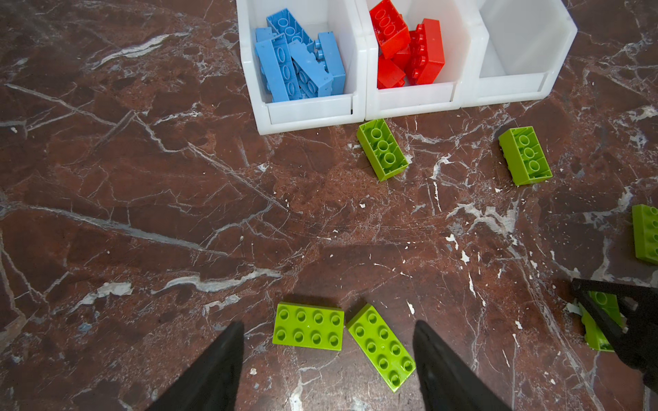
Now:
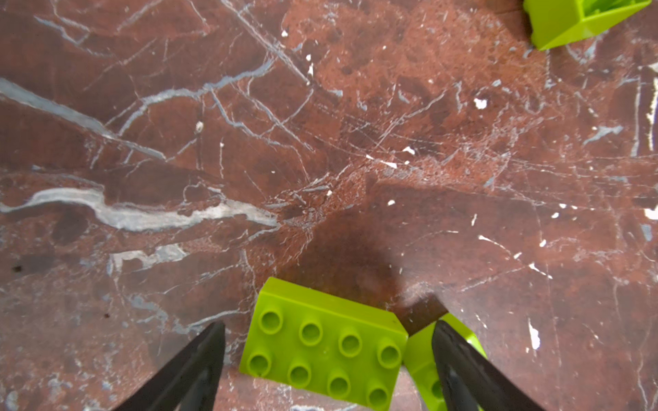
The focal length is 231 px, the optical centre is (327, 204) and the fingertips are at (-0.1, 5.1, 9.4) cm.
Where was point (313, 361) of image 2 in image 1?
[304, 330]
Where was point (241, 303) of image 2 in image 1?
[268, 317]
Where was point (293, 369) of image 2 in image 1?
[296, 335]
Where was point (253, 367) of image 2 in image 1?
[279, 338]
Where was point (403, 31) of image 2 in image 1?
[324, 183]
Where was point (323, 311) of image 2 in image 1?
[305, 307]
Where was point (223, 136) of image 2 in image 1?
[252, 240]
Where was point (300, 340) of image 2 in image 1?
[297, 321]
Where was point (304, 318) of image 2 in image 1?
[298, 311]
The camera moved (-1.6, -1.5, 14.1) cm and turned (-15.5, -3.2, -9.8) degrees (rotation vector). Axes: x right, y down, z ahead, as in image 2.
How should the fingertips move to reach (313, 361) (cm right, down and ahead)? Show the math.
Same point in image 1: (304, 330)
Lens distortion: small
With the camera's turn undone = (304, 330) rotated by (15.5, 3.2, 9.8) degrees = (305, 254)
Parallax in y = 254 - 361 = -107 px
Pixels from centre = 254 - 204 = 50 px
Depth = (focal length · move down - pixels from centre · move ahead) / parallax = (231 · (-1.5) - 50 · 14.1) / (-107) = (-346.5 - 705) / (-107) = -1051.5 / (-107) = 9.8 cm
Right of the camera ≈ -0.6 cm
Down from the camera ≈ 6.2 cm
From the fingertips = (right, down, depth) - fingertips = (-0.6, 6.2, 9.8) - (-0.1, 5.1, 9.4) = (-0.5, 1.1, 0.4) cm
Between the fingers? maybe
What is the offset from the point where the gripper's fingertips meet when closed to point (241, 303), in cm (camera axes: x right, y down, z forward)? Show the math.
Same point in image 1: (268, 317)
Lens distortion: small, but non-square pixels can throw off triangulation
Estimated depth ≈ 11.1 cm
Right of the camera ≈ -4.1 cm
Down from the camera ≈ 4.4 cm
From the fingertips = (right, down, depth) - fingertips = (-4.1, 4.4, 11.1) - (-0.1, 5.1, 9.4) = (-4.0, -0.7, 1.7) cm
Between the fingers? no
